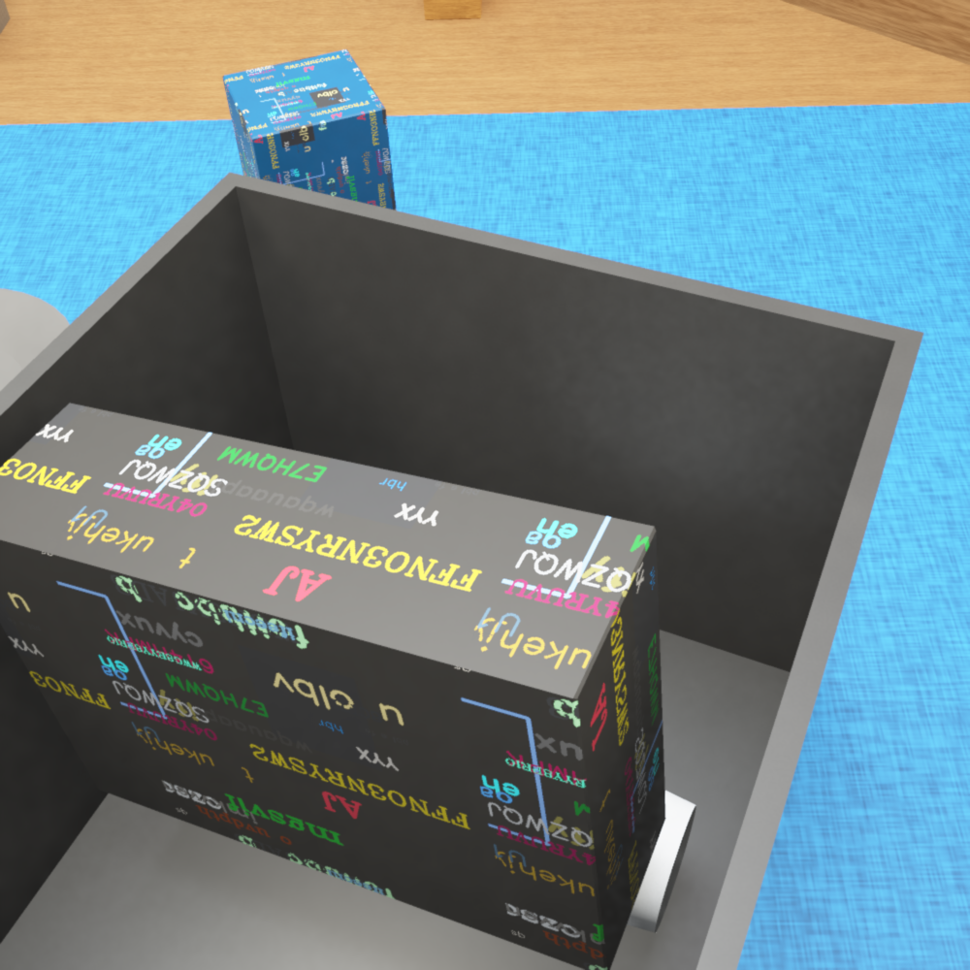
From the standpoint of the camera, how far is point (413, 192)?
2.932ft

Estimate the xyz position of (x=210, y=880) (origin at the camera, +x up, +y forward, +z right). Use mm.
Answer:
(-177, 522, -123)

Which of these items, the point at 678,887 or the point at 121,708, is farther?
the point at 678,887

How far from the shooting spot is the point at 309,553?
0.351m

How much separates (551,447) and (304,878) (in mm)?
224

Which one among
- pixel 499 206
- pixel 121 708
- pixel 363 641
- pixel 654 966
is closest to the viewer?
pixel 363 641

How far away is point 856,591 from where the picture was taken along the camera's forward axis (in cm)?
62.2

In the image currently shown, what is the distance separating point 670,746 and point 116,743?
0.258 meters

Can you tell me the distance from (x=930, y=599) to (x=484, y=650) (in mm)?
383

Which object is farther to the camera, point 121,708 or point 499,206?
point 499,206

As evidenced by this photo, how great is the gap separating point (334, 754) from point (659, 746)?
0.112 m

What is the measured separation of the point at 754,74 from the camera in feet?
8.900

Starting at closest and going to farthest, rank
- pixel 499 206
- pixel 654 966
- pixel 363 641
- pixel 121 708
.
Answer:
pixel 363 641 → pixel 121 708 → pixel 654 966 → pixel 499 206

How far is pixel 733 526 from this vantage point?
0.528 metres

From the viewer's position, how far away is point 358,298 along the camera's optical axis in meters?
0.527

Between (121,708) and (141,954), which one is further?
(141,954)

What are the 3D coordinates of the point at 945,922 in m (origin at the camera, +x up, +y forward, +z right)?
(-0.188, 0.500, 0.197)

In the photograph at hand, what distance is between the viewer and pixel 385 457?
601mm

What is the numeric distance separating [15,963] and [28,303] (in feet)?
1.458

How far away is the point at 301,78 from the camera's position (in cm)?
60.9

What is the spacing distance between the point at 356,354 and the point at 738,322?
19.0 centimetres

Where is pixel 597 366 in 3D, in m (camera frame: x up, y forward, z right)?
(0.050, 0.495, 0.047)

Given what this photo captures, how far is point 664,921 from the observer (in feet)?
1.647
